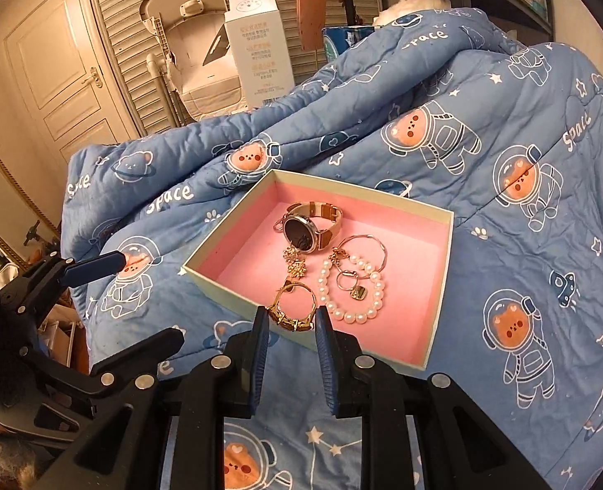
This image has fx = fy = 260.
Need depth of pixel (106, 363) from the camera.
~0.082 m
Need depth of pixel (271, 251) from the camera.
~0.264 m
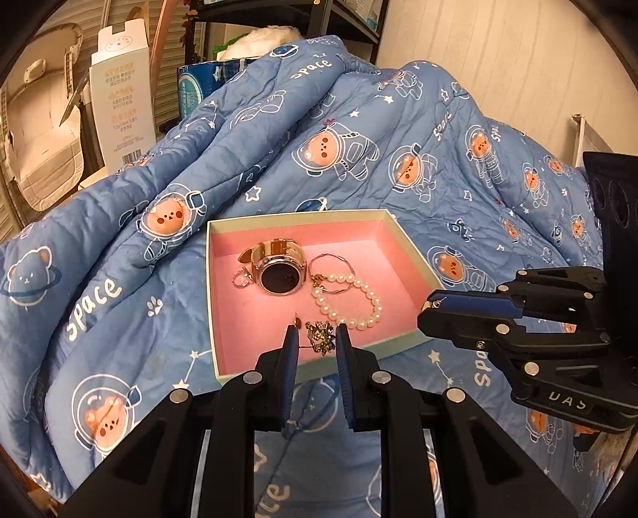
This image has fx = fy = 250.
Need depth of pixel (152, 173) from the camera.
~0.205 m
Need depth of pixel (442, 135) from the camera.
~0.337 m
